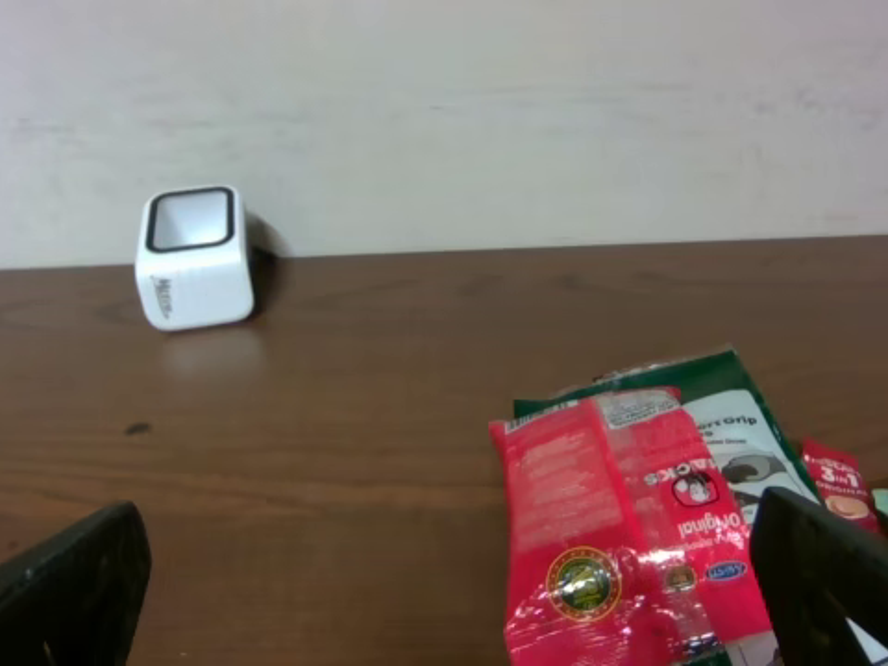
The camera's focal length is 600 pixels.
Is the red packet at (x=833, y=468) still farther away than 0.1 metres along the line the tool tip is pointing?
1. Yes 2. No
1.
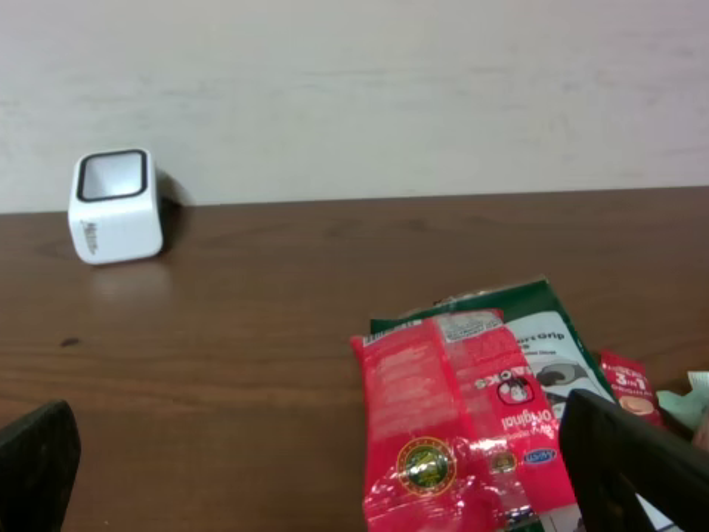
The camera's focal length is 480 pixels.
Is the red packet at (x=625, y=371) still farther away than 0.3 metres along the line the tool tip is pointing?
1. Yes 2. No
2.
